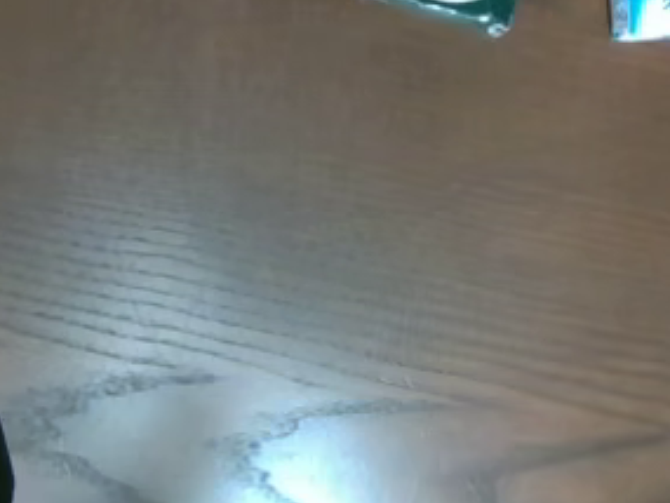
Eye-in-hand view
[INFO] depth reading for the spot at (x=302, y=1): 308 millimetres
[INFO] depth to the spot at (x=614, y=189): 336 millimetres
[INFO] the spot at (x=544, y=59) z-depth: 321 millimetres
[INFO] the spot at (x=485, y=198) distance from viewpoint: 332 millimetres
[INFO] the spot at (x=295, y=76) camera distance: 315 millimetres
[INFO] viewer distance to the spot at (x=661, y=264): 346 millimetres
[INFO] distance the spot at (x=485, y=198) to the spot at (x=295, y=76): 98 millimetres
